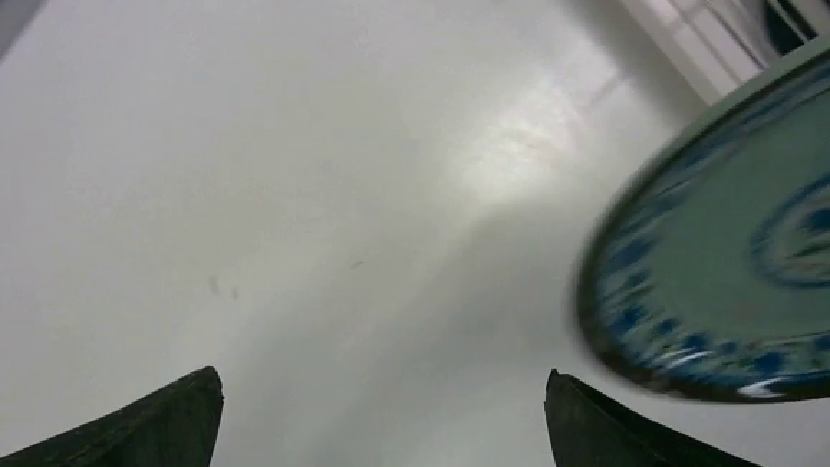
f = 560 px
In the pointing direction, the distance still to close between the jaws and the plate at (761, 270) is 2.8 centimeters.
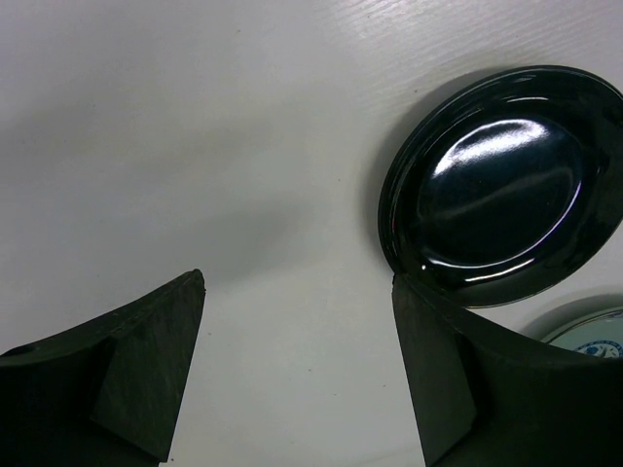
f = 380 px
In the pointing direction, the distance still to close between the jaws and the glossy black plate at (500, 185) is 8.1 centimeters.
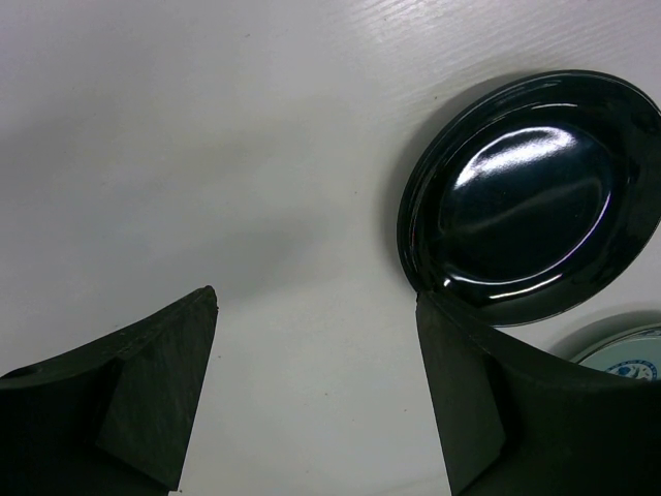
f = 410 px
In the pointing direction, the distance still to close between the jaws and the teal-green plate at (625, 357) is 4.7 centimeters.
